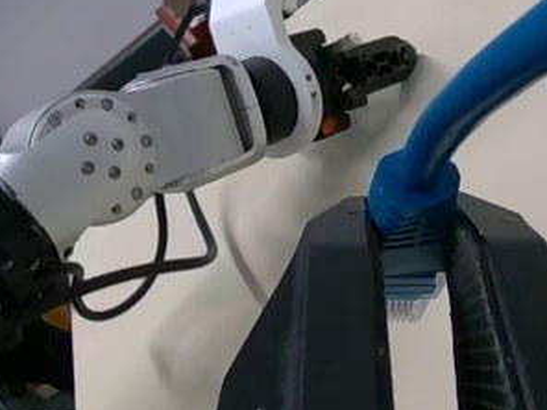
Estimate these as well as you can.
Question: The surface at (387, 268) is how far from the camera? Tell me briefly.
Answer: Seen from the camera, the surface at (387, 268) lies at a depth of 9.4 centimeters.

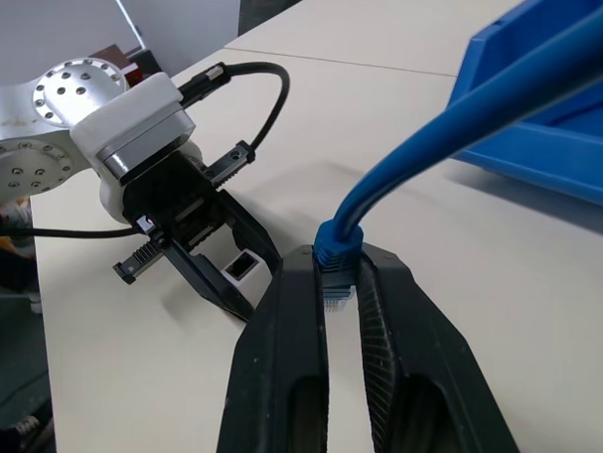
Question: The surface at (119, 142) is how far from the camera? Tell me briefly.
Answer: Seen from the camera, the surface at (119, 142) lies at a depth of 15.7 centimeters.

